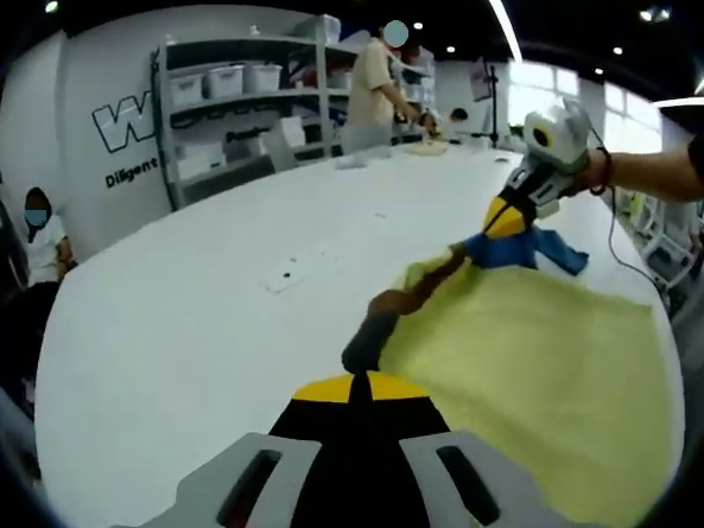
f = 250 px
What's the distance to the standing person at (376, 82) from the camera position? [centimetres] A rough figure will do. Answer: 117 cm
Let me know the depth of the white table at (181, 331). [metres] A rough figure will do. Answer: 0.23 m
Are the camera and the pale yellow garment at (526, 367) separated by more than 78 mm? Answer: yes
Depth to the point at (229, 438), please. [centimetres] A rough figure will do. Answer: 14 cm
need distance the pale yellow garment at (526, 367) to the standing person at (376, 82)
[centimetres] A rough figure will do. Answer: 151 cm
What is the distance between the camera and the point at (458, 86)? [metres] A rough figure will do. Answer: 3.96 m
